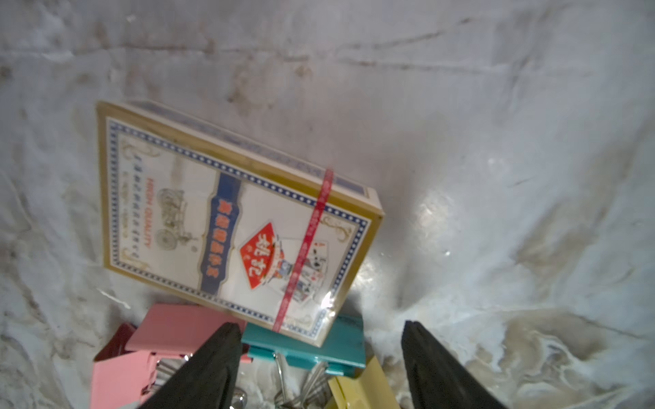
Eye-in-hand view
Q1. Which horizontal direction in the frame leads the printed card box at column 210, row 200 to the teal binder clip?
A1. right

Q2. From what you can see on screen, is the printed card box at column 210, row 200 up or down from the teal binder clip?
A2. up

